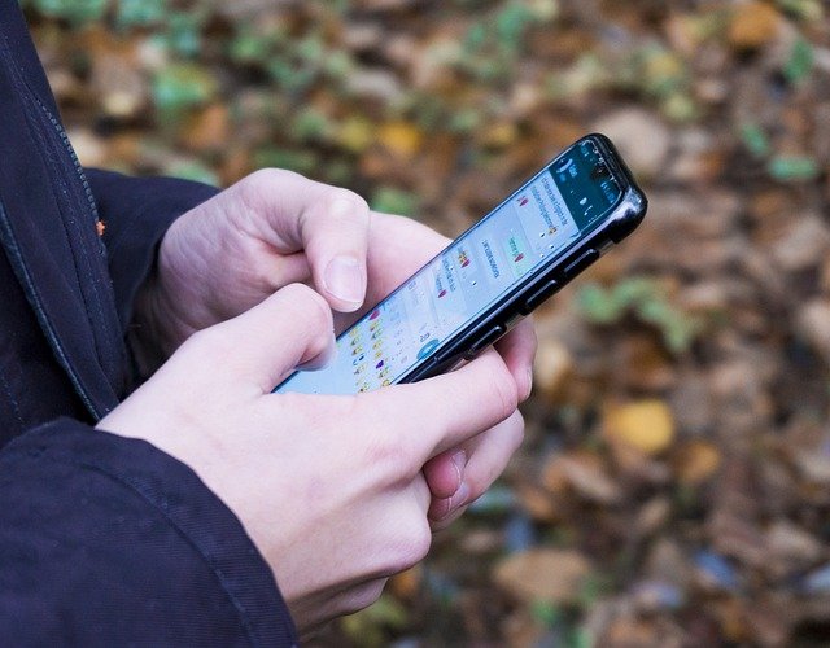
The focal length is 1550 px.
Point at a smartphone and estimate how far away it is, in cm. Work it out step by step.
Pixel: (489, 275)
Edges: (276, 392), (629, 171)
Span in pixels = sqrt((629 - 276)^2 + (392 - 171)^2) = 416 px
Physical span ≈ 12.5 cm
Distance from the camera = focal length * physical span / span in pixels = 1550 * 12.5 / 416 = 46.6 cm
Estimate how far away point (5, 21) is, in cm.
45.6
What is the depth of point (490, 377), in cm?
43.4
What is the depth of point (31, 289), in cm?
40.8
